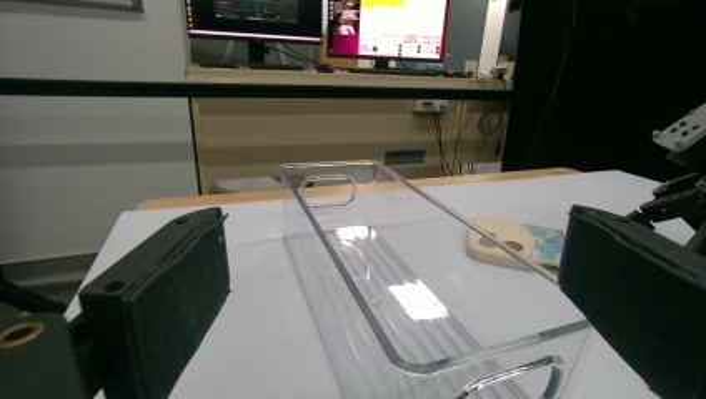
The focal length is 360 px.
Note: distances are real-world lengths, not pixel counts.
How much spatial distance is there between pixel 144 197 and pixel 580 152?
179.4 cm

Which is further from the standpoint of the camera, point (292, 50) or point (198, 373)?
point (292, 50)

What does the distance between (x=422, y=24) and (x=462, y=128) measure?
1.906ft

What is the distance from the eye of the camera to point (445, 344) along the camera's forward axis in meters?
0.229

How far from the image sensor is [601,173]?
0.645 metres

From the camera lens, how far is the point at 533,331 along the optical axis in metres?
0.191

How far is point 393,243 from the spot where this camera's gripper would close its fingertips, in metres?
0.222

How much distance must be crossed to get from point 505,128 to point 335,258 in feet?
6.258

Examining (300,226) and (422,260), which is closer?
(300,226)

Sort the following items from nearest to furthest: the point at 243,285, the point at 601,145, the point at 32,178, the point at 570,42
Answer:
the point at 243,285 < the point at 32,178 < the point at 570,42 < the point at 601,145

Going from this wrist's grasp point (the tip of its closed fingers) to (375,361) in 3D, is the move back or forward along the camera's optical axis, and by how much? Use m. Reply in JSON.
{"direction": "forward", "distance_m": 0.022}

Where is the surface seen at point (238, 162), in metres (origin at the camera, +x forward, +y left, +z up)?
(1.461, 0.467, 0.150)

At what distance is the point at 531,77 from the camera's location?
147.1 centimetres

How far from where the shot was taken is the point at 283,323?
24.6cm

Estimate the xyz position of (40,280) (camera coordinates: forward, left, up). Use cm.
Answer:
(129.3, 113.2, -29.3)

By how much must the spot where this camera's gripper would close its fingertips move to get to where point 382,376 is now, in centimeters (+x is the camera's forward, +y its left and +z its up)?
(1.7, -0.1, -5.7)

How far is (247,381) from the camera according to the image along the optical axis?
0.202 metres

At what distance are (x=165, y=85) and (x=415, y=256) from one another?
3.183 feet

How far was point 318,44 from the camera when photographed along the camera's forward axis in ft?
5.795

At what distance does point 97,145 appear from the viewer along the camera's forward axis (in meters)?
1.231

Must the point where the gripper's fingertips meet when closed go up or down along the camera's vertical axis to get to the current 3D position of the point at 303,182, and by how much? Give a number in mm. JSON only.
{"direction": "up", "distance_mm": 24}

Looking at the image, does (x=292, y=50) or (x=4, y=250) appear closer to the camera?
(x=4, y=250)

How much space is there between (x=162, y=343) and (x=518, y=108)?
1.672 meters

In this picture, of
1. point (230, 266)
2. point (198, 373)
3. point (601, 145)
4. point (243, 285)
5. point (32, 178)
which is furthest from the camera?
point (601, 145)

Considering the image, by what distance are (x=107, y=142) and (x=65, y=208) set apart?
0.284 meters

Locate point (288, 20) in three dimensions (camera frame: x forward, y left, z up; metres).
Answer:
(1.686, 0.306, 0.837)

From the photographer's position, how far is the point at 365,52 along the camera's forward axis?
182.6cm
